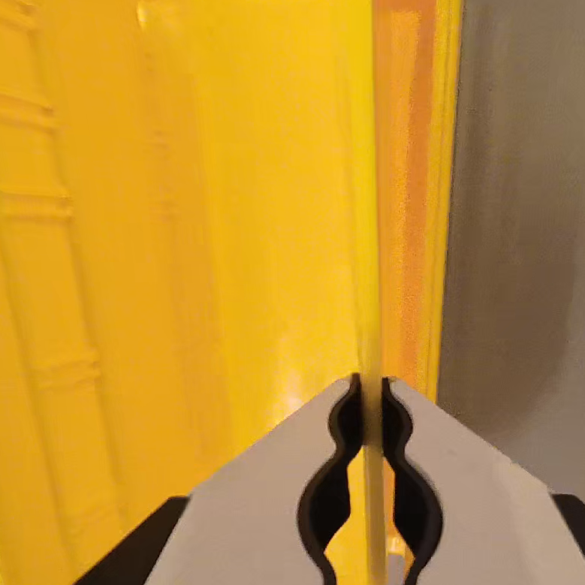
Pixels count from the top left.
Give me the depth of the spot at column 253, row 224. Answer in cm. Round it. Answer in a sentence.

The camera's distance to the spot at column 253, row 224 comes out to 23 cm.

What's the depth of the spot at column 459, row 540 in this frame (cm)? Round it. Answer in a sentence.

The depth of the spot at column 459, row 540 is 8 cm.

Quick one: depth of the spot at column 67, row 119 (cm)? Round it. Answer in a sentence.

The camera is separated from the spot at column 67, row 119 by 20 cm.

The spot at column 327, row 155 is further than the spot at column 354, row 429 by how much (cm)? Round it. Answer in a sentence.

Depth-wise, the spot at column 327, row 155 exceeds the spot at column 354, row 429 by 10 cm.

